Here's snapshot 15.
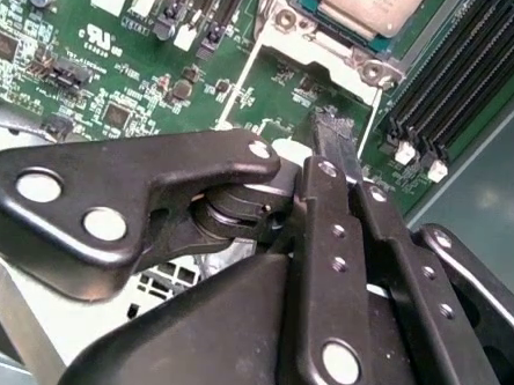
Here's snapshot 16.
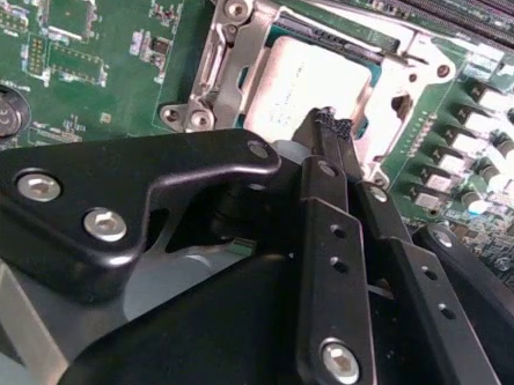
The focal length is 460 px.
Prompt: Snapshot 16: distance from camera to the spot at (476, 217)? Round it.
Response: 21 cm.

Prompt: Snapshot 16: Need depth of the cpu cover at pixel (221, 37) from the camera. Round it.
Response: Its depth is about 16 cm.

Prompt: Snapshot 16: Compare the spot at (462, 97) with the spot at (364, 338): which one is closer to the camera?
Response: That's the spot at (364, 338).

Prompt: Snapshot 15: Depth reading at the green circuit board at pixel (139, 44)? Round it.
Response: Roughly 21 cm from the viewpoint.

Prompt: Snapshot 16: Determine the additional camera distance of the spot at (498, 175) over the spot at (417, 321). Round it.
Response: by 11 cm

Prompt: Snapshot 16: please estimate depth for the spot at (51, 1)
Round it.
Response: Estimated at 17 cm.

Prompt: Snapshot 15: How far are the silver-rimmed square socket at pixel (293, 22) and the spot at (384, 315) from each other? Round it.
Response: I'd say 14 cm.

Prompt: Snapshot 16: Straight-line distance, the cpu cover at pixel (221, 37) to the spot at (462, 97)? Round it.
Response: Close to 10 cm.

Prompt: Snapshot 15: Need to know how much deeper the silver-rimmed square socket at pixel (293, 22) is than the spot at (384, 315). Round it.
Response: It's 11 cm farther away.

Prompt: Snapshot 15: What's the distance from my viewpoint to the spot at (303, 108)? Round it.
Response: About 22 cm.

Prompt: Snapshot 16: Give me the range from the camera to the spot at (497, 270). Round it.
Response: I'd estimate 23 cm.

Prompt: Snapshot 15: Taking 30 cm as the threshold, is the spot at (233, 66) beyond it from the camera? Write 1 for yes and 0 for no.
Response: 0

